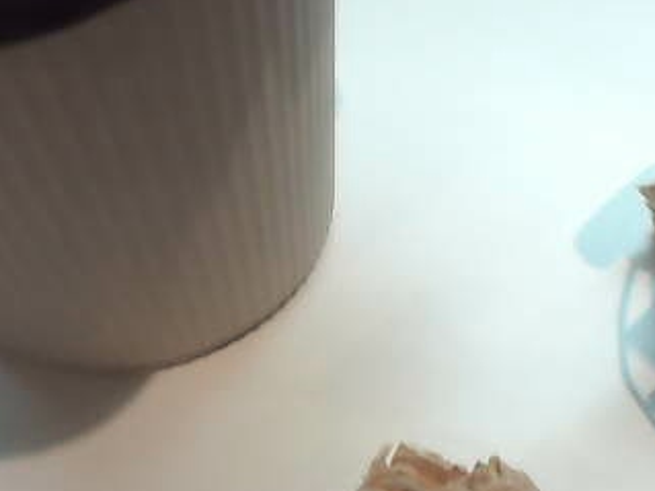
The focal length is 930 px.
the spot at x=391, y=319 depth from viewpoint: 0.433 m
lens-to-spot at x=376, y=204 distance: 0.476 m
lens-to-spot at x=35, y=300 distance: 0.374 m
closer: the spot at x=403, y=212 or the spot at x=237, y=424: the spot at x=237, y=424
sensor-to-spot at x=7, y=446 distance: 0.408 m
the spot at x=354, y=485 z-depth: 0.384 m
